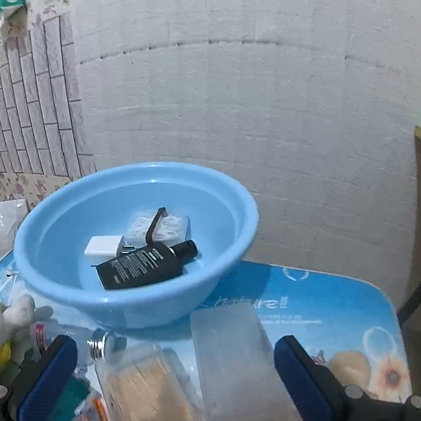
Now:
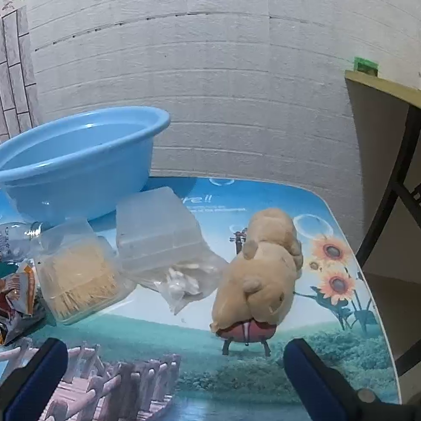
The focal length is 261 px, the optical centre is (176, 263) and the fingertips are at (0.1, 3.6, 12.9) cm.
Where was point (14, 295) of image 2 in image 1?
out of view
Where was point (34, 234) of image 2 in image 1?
[96, 345]
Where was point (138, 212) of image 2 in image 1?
[220, 348]
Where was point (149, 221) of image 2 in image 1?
[232, 364]
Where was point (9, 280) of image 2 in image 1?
out of view
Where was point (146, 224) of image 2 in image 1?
[230, 369]
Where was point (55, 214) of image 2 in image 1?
[121, 321]
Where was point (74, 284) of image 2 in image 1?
[148, 419]
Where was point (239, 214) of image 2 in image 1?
[314, 328]
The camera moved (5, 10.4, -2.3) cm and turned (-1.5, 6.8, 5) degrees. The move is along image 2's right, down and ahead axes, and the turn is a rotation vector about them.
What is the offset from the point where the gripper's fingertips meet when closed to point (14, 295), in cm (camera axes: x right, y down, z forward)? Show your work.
In image 1: out of view, so can't triangulate
Depth by eye ≈ 15.7 cm
Right of the camera ≈ -11.4 cm
Down from the camera ≈ 2.2 cm
From the fingertips = (right, down, depth) − fingertips = (-11.4, 2.2, 15.7) − (0.1, 3.6, 12.9) = (-11.5, -1.4, 2.8) cm
Between the fingers? no
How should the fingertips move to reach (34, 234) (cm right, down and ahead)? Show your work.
In image 1: (96, 345)
Lens distortion: too large to triangulate
Depth by eye ≈ 22.4 cm
Right of the camera ≈ -13.7 cm
Down from the camera ≈ -2.8 cm
From the fingertips = (right, down, depth) − fingertips = (-13.7, -2.8, 22.4) − (0.1, 3.6, 12.9) = (-13.8, -6.4, 9.5) cm
Between the fingers? no
